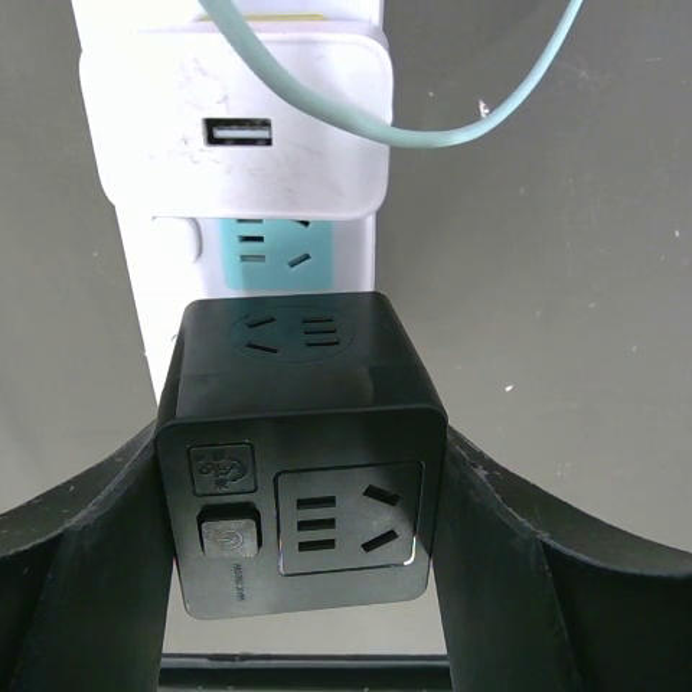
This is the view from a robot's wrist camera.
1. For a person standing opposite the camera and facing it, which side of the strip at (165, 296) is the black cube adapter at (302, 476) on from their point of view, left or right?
left
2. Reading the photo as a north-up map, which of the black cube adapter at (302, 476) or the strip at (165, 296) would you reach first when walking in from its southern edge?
the black cube adapter
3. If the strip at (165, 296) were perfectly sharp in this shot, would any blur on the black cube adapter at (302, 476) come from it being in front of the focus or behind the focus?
in front of the focus
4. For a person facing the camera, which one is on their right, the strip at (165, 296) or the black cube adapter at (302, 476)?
the strip
